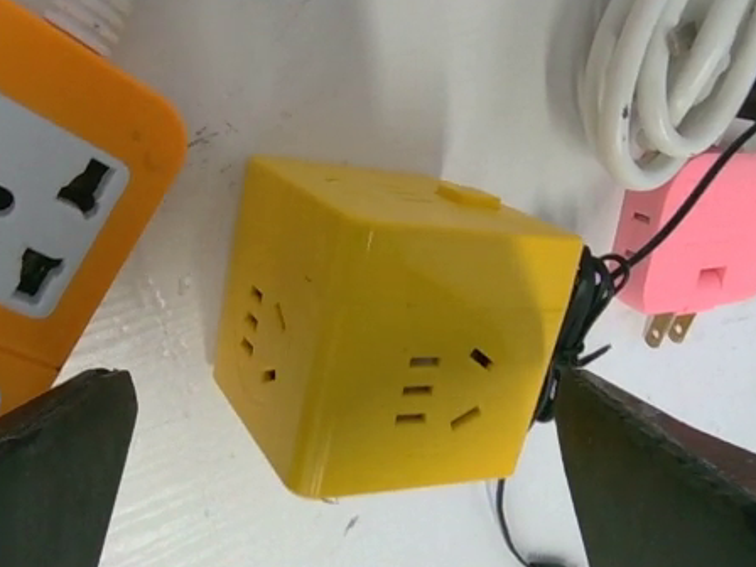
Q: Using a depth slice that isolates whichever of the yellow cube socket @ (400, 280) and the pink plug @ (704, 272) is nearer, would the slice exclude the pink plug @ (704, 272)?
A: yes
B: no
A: A
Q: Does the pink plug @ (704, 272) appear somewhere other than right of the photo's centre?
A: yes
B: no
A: B
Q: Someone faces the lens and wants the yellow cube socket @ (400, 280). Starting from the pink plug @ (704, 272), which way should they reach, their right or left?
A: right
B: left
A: A
